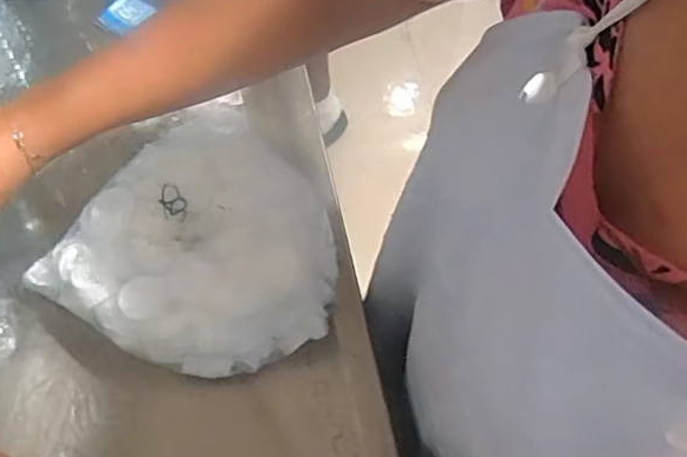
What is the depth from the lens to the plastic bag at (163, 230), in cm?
52.0
